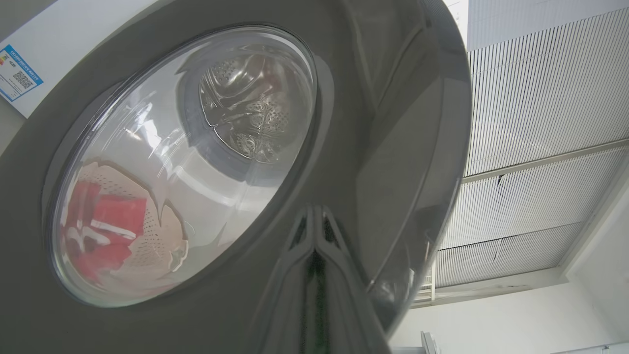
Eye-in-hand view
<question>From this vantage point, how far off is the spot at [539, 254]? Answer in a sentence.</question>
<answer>The distance between the lens and the spot at [539, 254] is 2.30 m.</answer>
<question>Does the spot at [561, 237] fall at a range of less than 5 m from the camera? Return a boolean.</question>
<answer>true</answer>
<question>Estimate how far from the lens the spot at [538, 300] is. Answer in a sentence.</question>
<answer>Seen from the camera, the spot at [538, 300] lies at a depth of 2.23 m.</answer>
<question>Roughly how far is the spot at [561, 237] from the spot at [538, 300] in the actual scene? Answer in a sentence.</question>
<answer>In the real scene, the spot at [561, 237] and the spot at [538, 300] are separated by 0.65 m, point to point.</answer>
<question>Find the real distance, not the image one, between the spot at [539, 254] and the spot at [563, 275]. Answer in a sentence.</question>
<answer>The distance from the spot at [539, 254] to the spot at [563, 275] is 0.36 m.</answer>
